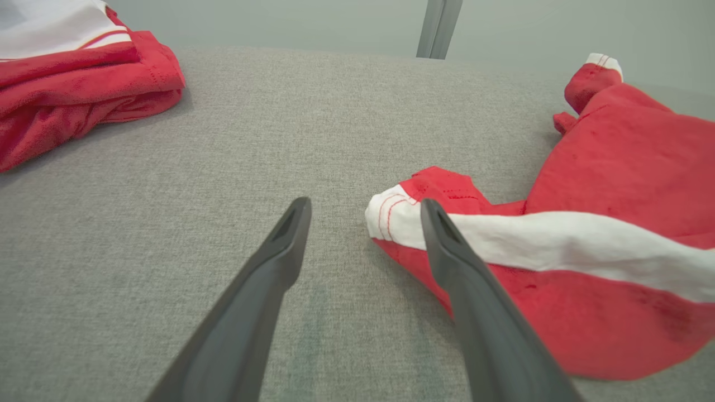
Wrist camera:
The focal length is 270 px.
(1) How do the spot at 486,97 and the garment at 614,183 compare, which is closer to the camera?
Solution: garment at 614,183
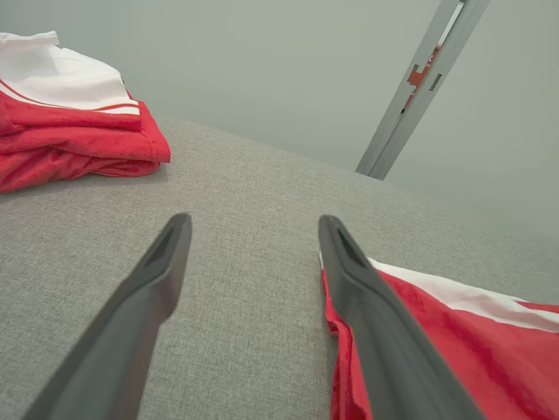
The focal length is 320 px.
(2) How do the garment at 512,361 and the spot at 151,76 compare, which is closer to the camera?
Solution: garment at 512,361
